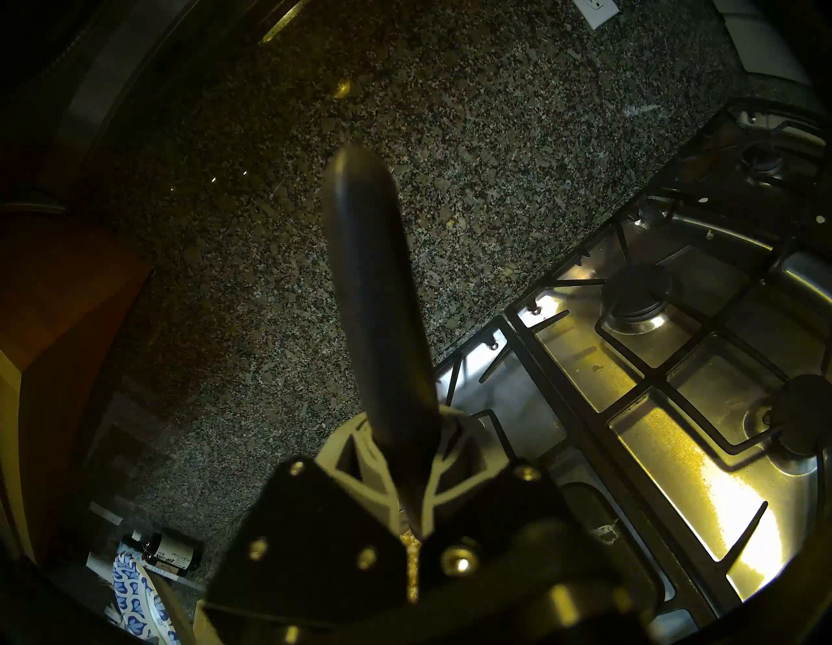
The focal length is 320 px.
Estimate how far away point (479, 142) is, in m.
0.43
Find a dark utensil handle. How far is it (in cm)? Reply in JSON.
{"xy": [362, 218], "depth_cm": 7.3}
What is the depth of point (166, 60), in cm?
29.6
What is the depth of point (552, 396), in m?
0.34
